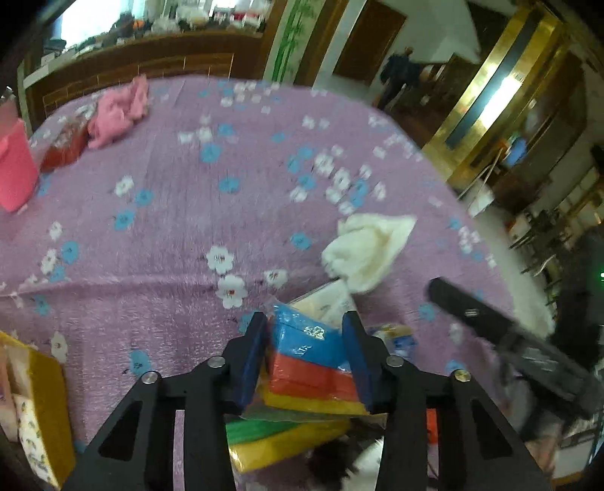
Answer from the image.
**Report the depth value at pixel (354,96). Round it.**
294 cm

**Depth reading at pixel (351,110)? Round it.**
43 cm

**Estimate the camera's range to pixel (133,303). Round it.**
13 cm

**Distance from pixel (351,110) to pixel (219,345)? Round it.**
50 cm

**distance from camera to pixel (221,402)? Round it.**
6 cm

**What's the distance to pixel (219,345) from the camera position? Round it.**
14 cm

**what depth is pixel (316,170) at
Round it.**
26 cm

